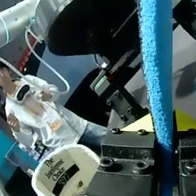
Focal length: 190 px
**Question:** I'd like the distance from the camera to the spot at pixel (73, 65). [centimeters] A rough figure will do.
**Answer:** 271 cm

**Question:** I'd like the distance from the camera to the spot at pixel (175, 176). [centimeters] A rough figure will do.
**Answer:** 8 cm

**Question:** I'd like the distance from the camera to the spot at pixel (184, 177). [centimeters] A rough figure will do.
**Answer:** 6 cm

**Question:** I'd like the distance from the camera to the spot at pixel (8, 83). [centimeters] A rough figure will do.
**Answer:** 147 cm

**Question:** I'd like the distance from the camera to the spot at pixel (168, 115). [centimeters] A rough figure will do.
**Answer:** 8 cm

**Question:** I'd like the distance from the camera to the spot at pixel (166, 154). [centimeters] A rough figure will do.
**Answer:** 8 cm

